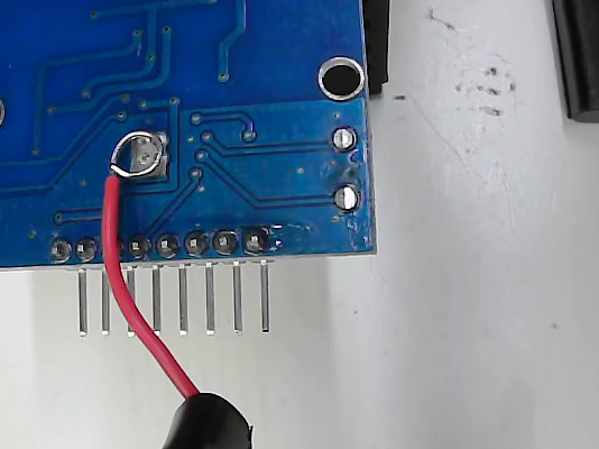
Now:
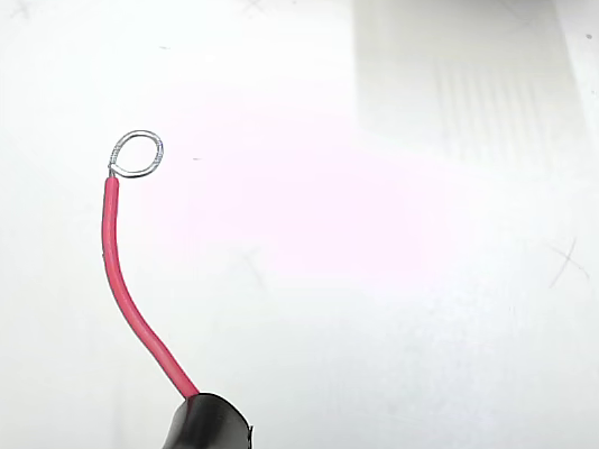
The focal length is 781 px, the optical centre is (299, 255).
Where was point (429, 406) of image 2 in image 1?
out of view
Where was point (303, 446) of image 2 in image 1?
out of view
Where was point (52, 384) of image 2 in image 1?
out of view
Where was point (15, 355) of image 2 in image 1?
out of view
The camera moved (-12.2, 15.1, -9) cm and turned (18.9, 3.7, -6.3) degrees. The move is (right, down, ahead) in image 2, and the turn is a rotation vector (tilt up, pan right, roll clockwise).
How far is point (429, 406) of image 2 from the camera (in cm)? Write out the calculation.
Same point in image 1: out of view, so can't triangulate
Depth ≈ 34.4 cm
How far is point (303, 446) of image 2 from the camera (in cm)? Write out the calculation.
Same point in image 1: out of view, so can't triangulate
Depth ≈ 33.3 cm
